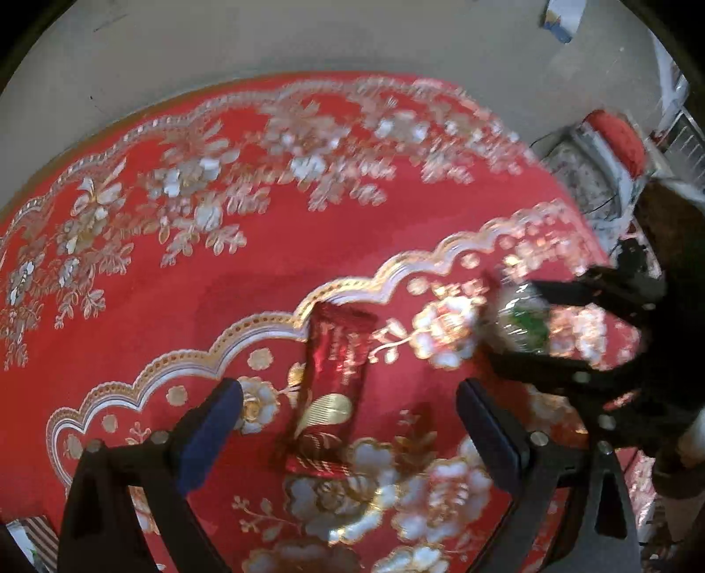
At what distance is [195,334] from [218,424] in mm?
60

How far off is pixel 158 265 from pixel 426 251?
17.5 centimetres

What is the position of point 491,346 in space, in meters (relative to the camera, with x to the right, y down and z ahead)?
(0.087, 0.026, 0.147)

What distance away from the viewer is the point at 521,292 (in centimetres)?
14.9

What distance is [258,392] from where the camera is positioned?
0.403 ft

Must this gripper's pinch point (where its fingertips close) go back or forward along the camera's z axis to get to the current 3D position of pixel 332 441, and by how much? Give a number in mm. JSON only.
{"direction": "back", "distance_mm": 20}

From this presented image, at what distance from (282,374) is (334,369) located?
0.027m

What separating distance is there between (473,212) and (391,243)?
91 millimetres

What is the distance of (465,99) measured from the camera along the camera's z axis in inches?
12.84

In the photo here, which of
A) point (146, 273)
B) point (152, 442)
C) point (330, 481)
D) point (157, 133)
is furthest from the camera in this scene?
point (157, 133)

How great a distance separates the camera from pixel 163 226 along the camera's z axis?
0.148 m

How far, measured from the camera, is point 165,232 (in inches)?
5.78

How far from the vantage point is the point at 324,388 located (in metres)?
0.120

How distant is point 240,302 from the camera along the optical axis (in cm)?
13.9

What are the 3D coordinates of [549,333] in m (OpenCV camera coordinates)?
(0.134, 0.020, 0.143)

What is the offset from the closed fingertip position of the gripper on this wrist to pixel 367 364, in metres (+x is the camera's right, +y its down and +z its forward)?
(0.010, -0.003, 0.006)

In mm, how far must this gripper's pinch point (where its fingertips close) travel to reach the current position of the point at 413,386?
38

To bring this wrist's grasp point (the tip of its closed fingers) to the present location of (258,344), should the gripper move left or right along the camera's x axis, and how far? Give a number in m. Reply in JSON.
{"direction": "left", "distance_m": 0.046}

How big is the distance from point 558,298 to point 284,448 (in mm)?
198

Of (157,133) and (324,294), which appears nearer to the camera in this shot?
(324,294)

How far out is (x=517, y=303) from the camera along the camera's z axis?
0.145m

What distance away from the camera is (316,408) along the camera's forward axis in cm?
11.5

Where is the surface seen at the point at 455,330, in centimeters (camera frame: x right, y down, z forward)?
(6.6, 1.7, 15.6)

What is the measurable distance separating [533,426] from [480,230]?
0.155 metres

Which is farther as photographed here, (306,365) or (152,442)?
(306,365)

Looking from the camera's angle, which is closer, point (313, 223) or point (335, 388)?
point (335, 388)

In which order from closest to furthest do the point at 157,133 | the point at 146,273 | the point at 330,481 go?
the point at 330,481 → the point at 146,273 → the point at 157,133
